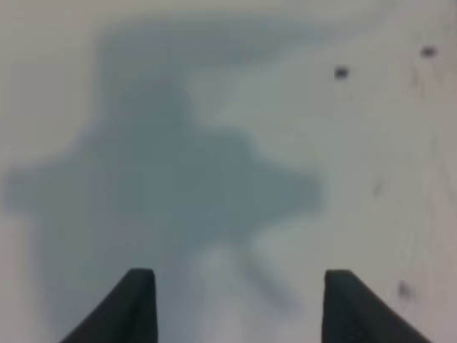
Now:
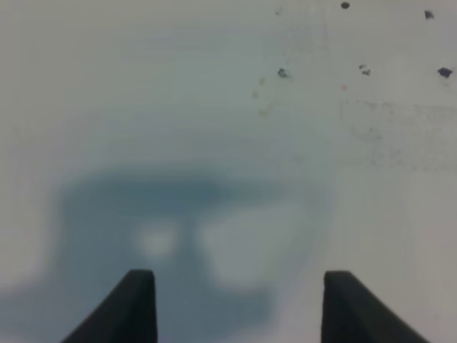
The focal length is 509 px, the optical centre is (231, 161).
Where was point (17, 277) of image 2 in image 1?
out of view
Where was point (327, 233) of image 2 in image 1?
out of view
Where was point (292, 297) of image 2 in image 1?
out of view
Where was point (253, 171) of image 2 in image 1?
out of view
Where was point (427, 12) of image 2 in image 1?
out of view
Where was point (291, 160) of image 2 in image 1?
out of view
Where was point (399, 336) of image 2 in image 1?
on the gripper
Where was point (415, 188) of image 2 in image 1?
out of view
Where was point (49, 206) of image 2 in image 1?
out of view
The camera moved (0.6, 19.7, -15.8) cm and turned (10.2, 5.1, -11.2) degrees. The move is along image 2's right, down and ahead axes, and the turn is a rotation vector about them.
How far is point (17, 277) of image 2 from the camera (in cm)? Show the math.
Match in image 1: out of view, so can't triangulate
Depth by eye ≈ 31.9 cm
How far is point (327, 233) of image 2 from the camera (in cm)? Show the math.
Match in image 1: out of view, so can't triangulate
Depth by eye ≈ 35.7 cm
